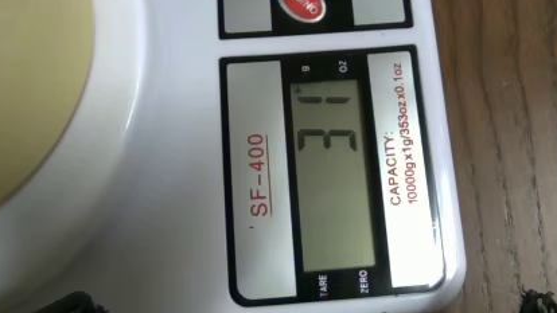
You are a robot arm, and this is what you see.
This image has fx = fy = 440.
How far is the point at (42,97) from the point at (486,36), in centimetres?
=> Around 12.5 centimetres.
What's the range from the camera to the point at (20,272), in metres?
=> Around 0.112 metres.
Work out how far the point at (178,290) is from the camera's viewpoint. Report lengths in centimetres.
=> Around 11.3 centimetres.
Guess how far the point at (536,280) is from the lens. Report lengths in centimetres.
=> Around 11.8 centimetres.
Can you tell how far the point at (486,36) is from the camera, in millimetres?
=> Around 135 millimetres.
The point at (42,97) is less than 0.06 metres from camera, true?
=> No.
